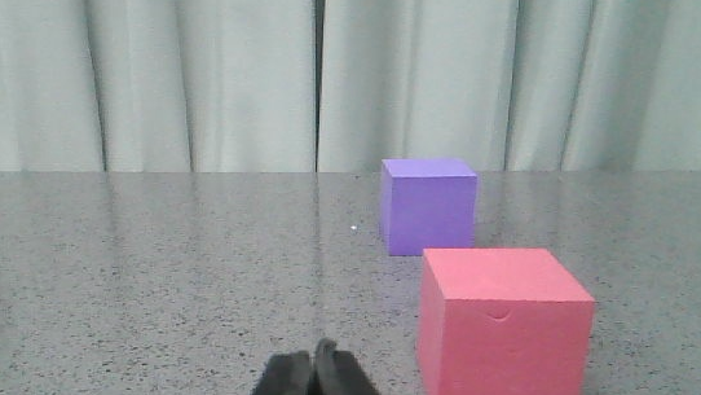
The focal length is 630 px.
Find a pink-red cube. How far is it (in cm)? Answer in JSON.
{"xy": [506, 315], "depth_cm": 25.2}
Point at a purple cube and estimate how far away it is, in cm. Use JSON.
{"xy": [428, 194], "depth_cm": 44.9}
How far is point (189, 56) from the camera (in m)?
0.69
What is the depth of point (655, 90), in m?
0.70
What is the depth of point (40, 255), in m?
0.47
